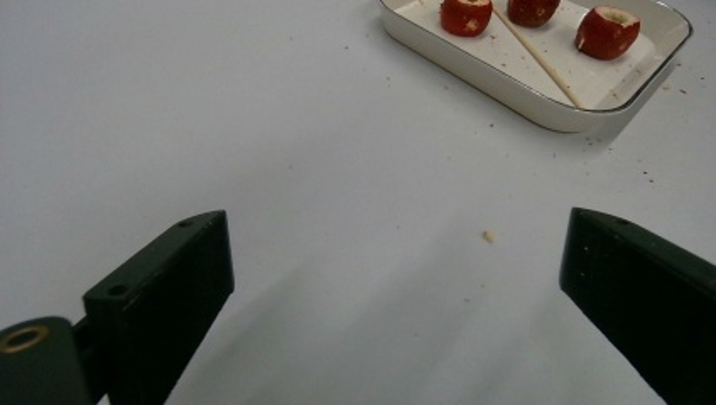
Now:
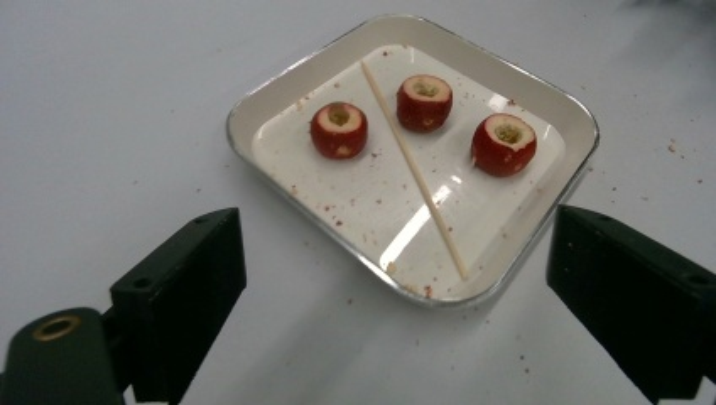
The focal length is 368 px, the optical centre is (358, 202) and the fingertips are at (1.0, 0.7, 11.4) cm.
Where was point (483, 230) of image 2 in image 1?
[596, 90]
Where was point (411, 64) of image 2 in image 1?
out of view
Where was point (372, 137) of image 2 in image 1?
[491, 23]
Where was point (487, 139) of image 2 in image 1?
[597, 18]
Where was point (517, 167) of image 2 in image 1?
[622, 47]
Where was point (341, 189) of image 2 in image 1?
[472, 53]
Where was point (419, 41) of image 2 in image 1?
out of view
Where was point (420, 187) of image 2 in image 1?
[536, 59]
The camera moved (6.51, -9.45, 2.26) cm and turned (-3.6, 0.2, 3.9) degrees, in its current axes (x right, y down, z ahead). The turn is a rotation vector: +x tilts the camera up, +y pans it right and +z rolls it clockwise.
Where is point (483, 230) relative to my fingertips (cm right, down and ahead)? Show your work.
In image 1: (596, 90)
Lens distortion: small
Without the rotation = (596, 90) rotated by (3.6, -0.2, -3.9) degrees = (590, 48)
Shift in y = 48 - 230 = -182 px
Pixels from centre = 48 - 202 = -154 px
Depth = (focal length * move down - pixels from centre * move ahead) / shift = (368 * (-9.45) - (-154) * 2.26) / (-182) = (-3477.6 - (-348.04)) / (-182) = -3129.56 / (-182) = 17.2 cm
Right of the camera = (x - centre x) * depth / focal length = (483 - 358) * 17.2 / 368 = 5.8 cm
Down from the camera = (y - centre y) * depth / focal length = (230 - 202) * 17.2 / 368 = 1.3 cm
From the fingertips = (right, down, depth) - fingertips = (5.8, 1.3, 17.2) - (1.0, 0.7, 11.4) = (4.8, 0.6, 5.8) cm
Would the fingertips close on that exact spot? no
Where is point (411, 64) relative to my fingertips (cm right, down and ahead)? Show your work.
In image 1: out of view, so can't triangulate
Estimated depth ~ 23.3 cm
Right of the camera = (x - centre x) * depth / focal length = (411 - 358) * 23.3 / 368 = 3.4 cm
Down from the camera = (y - centre y) * depth / focal length = (64 - 202) * 23.3 / 368 = -8.7 cm
From the fingertips = (right, down, depth) - fingertips = (3.4, -8.7, 23.3) - (1.0, 0.7, 11.4) = (2.4, -9.4, 11.9) cm
Would the fingertips close on that exact spot? no
